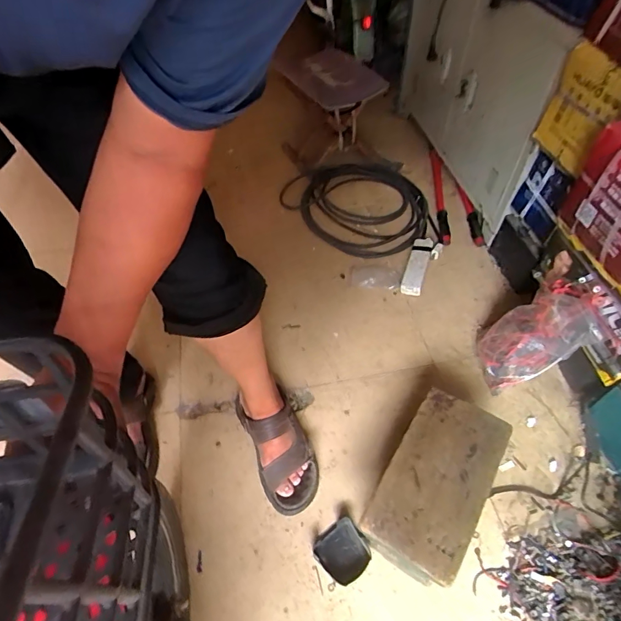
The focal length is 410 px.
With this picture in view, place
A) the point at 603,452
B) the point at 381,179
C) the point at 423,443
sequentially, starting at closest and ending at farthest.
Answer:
the point at 423,443
the point at 603,452
the point at 381,179

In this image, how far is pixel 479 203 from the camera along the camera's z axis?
116.4cm

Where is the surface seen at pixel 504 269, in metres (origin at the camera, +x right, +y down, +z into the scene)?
(0.553, -0.117, 1.178)

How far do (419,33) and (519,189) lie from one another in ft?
2.366

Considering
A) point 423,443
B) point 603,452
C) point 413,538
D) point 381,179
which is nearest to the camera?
point 413,538

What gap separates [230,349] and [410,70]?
4.285 ft

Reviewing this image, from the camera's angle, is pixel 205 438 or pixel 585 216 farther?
pixel 205 438

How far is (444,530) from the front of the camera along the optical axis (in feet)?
2.138

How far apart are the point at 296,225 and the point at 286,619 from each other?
989 mm

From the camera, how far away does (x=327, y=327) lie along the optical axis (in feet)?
3.413

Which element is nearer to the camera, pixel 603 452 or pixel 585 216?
pixel 585 216

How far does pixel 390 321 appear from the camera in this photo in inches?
41.72

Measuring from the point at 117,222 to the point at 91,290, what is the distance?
0.066m

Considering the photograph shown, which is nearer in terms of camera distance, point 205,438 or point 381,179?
point 205,438

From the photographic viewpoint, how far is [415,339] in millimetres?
1007

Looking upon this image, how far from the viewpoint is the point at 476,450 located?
726mm

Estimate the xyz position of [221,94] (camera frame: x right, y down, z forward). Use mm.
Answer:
(-62, -150, 287)

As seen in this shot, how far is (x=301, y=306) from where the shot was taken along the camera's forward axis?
1.089 m

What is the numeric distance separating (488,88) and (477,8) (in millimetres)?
207

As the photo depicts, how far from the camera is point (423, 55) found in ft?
4.429

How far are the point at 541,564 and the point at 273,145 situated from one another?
144.8cm

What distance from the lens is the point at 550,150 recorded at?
84.5cm

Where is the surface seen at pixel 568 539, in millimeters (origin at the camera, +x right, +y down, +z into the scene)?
(491, 435, 784)
